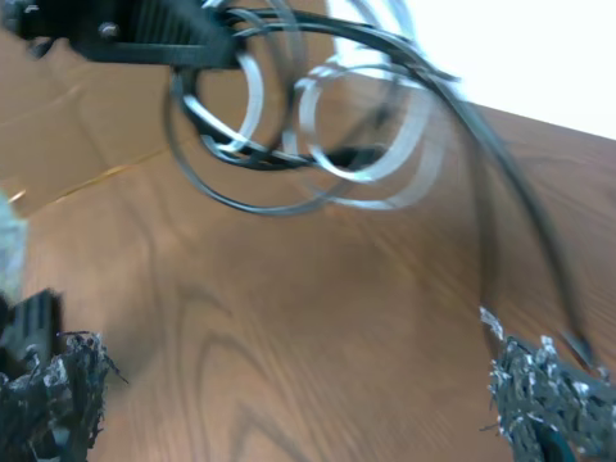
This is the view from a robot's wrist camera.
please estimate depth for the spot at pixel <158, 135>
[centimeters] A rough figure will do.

90 cm

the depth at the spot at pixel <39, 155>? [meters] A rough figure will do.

0.81 m

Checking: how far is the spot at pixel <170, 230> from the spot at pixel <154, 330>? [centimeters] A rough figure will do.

21 cm

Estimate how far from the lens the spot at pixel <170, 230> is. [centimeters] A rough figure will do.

65 cm

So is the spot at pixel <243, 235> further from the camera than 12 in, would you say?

yes

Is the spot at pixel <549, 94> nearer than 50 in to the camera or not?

yes

